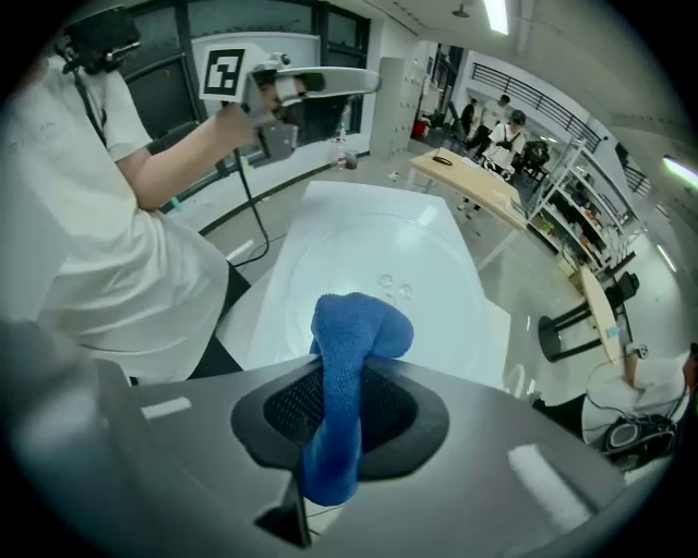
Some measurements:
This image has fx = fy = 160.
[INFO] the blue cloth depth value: 8.4 centimetres
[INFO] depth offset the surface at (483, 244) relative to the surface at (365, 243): 141.7 centimetres
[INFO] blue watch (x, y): Not found
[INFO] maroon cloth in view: No
